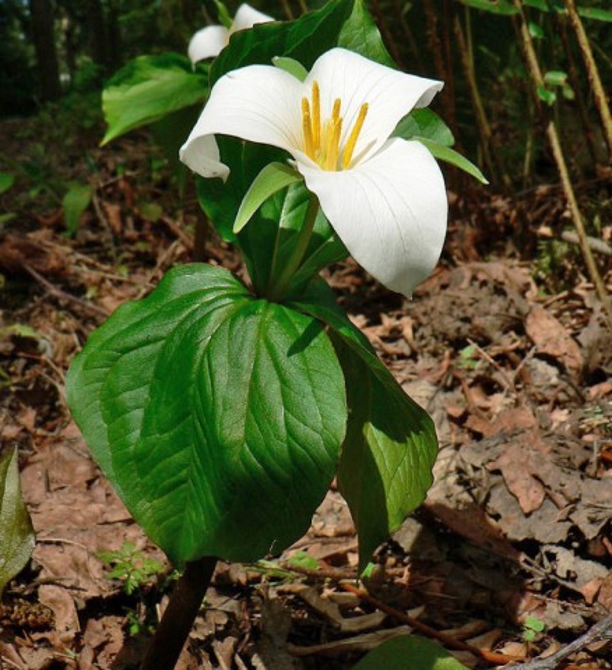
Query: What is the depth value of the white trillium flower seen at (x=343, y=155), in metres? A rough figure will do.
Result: 0.45 m
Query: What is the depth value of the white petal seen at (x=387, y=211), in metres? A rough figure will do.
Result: 0.39 m
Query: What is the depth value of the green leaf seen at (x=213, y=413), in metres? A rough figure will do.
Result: 0.42 m
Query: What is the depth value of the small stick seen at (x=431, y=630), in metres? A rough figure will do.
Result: 0.53 m
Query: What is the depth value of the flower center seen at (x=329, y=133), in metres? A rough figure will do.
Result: 0.44 m
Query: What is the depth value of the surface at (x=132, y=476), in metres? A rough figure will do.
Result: 0.42 m
